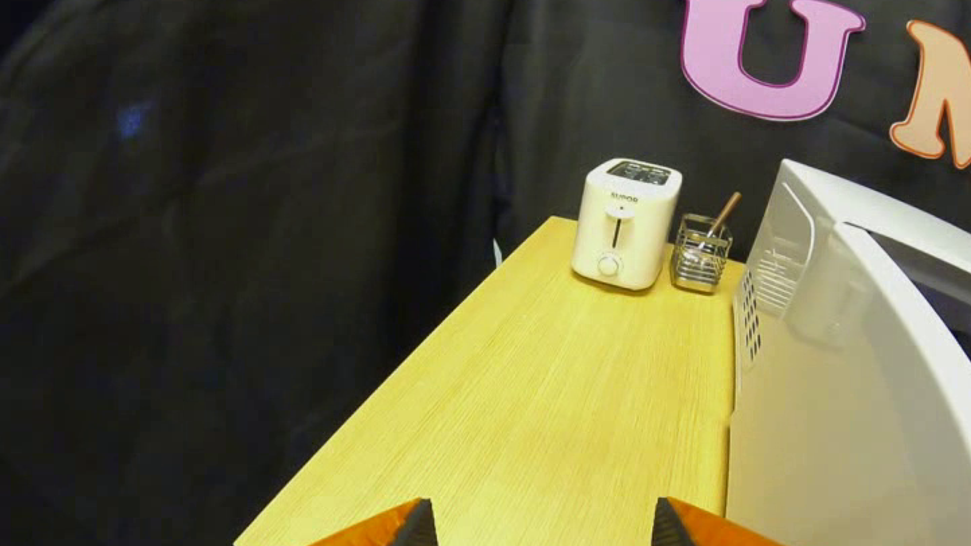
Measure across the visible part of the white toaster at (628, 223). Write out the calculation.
Real span ≈ 12.0 cm
Edge pixels: (580, 212), (668, 233)
Apparent span = √((668 - 580)² + (233 - 212)²) = 90 px
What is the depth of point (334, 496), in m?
0.284
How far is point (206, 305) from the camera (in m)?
0.318
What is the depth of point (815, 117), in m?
0.529
